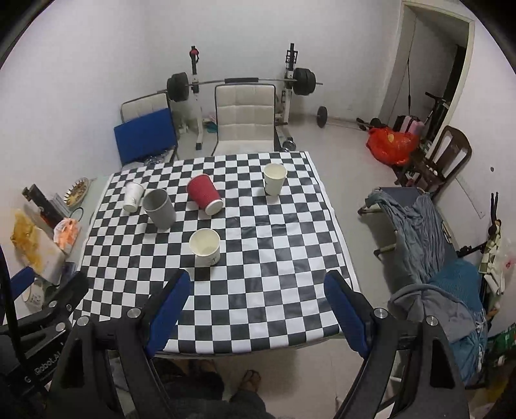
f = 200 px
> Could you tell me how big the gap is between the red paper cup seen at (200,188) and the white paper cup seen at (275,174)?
15.0 centimetres
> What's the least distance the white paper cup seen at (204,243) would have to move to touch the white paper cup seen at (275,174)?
24.1 centimetres
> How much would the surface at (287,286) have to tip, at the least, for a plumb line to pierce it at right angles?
0°
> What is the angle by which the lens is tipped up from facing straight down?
38°
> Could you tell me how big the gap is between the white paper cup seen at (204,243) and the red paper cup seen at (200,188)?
10.3 centimetres
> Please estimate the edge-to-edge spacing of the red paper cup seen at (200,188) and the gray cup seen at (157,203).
6.4 centimetres
